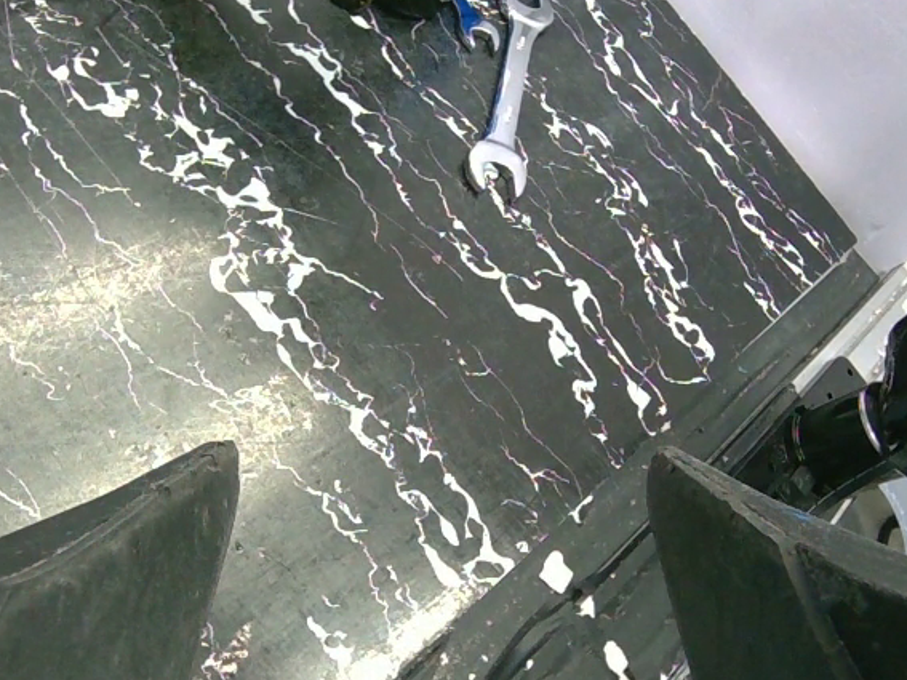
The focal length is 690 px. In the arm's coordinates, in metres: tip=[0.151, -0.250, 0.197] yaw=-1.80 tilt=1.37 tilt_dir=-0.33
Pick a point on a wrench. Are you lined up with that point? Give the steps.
Wrench: at (495, 156)
Where the gripper would land if lowered vertically: (262, 593)
Offset right in the picture ≈ 0.112 m
Offset up in the picture ≈ 0.284 m
Picture right, in the arm's axes = (cos(yaw), sin(yaw)) = (cos(-1.80), sin(-1.80)) = (-0.227, -0.974)
Picture up, in the arm's axes = (-sin(yaw), cos(yaw)) = (0.974, -0.227)
Move = offset right · picture right + offset up · picture up = 0.112 · (-0.227, -0.974) + 0.284 · (0.974, -0.227) = (0.251, -0.174) m
New position = tip + move = (0.151, -0.250) + (0.251, -0.174) = (0.402, -0.424) m
Distance to move = √(0.251² + (-0.174)²) = 0.305 m
Lined up (within 0.02 m)? 0.305 ≥ 0.02, so no
